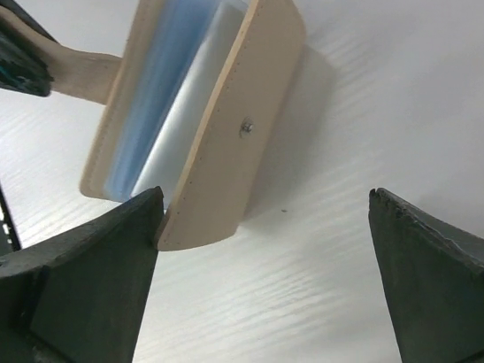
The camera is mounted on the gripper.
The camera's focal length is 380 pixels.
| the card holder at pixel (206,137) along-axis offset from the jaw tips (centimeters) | 1.1 |
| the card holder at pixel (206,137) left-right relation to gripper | left |
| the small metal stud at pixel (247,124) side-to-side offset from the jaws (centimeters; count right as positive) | -0.8 |
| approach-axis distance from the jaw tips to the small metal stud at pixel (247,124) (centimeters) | 3.1 |
